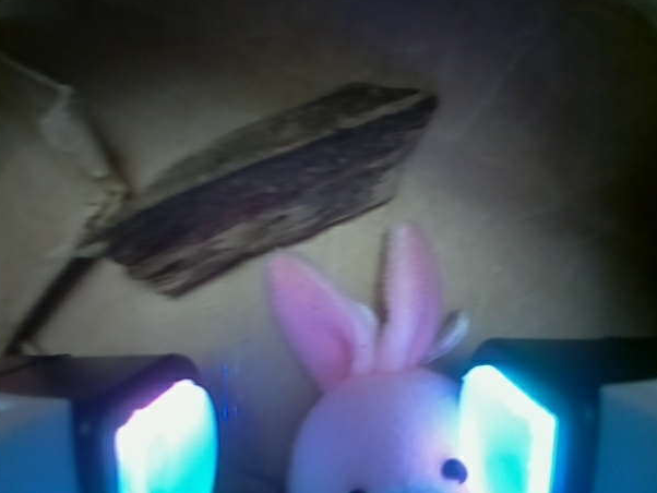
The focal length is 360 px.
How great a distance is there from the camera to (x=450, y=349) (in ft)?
0.256

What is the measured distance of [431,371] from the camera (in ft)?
0.250

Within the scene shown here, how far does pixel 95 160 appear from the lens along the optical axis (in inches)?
2.41

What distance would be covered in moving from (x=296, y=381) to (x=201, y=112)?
62 millimetres

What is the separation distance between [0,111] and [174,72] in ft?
0.130

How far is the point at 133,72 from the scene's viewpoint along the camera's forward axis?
0.077 metres

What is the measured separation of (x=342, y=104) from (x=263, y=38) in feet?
0.077

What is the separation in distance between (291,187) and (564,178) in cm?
5.6

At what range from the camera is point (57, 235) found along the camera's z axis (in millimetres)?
69

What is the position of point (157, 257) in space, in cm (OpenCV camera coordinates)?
(-3.1, 0.2, 6.3)

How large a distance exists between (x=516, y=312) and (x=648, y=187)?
1.44 inches

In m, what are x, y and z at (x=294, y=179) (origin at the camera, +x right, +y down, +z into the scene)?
(-0.006, -0.012, 0.064)

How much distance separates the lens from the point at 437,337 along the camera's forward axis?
78mm

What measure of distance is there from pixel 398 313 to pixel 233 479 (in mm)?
50

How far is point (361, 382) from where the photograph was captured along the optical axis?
0.244 ft

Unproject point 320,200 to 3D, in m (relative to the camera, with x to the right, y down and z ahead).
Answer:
(-0.002, -0.009, 0.071)

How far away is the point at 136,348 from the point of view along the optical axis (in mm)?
72

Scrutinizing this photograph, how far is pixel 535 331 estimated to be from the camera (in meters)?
0.077
